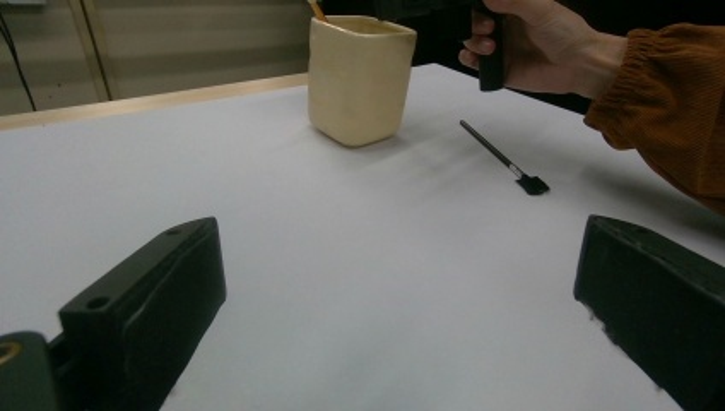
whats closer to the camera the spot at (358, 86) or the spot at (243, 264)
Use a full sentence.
Looking at the spot at (358, 86) and the spot at (243, 264), what sits nearer the lens is the spot at (243, 264).
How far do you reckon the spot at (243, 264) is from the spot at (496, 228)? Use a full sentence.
Between the spot at (243, 264) and the spot at (496, 228), the distance is 194 millimeters.
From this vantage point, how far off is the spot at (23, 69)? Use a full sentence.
By my estimate, the spot at (23, 69) is 1098 millimeters from the camera.
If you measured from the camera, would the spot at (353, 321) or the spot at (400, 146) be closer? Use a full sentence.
In this photo, of the spot at (353, 321) and the spot at (400, 146), the one closer to the camera is the spot at (353, 321).
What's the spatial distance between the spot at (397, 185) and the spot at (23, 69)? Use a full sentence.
From the spot at (397, 185) to the spot at (23, 69) it is 1351 millimeters.
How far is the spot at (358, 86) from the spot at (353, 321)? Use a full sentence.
The real-world distance between the spot at (358, 86) and the spot at (353, 321) is approximately 215 millimeters.
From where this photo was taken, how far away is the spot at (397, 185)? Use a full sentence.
From the viewpoint of this photo, the spot at (397, 185) is 332 millimeters away.
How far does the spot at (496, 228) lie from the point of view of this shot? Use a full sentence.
The depth of the spot at (496, 228) is 296 millimeters.
